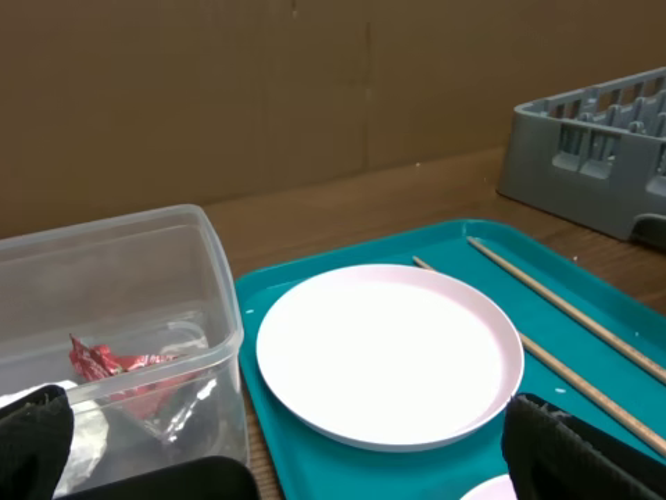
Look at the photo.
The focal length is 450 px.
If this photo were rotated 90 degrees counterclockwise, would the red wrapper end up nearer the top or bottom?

bottom

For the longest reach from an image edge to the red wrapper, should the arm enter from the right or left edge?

right

